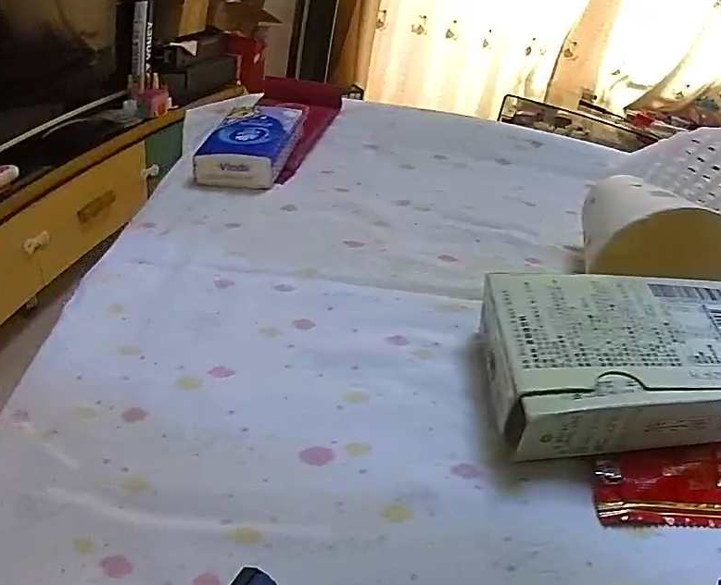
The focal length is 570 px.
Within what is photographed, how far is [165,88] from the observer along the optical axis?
5.868ft

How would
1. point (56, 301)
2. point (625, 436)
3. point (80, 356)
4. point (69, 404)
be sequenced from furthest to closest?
point (56, 301), point (80, 356), point (69, 404), point (625, 436)

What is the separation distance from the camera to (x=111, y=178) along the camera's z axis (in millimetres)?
1564

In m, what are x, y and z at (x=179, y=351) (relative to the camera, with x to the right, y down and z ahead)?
(-0.074, 0.021, 0.224)

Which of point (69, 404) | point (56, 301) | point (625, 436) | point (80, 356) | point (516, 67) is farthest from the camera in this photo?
point (516, 67)

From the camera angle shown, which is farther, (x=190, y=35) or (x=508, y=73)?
(x=508, y=73)

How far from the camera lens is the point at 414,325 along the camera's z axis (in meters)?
0.25

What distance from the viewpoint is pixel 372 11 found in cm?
264.7

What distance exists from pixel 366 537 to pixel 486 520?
0.04 meters

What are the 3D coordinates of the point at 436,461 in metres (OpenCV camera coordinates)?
(0.025, 0.056, 0.184)

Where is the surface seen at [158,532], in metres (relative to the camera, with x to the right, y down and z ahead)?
(-0.064, 0.067, 0.154)

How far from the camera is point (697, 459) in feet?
0.58

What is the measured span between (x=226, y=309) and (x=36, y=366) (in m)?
0.09

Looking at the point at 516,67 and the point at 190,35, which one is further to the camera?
the point at 516,67

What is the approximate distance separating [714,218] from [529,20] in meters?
2.69

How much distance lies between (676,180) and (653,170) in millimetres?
19

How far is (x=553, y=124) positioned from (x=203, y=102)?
5.035 ft

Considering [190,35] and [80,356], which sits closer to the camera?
[80,356]

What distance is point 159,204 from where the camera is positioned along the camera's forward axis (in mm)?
334

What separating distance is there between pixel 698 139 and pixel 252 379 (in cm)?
25.5

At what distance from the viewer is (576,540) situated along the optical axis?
15.8cm

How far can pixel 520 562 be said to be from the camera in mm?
151

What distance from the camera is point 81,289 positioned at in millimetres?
259
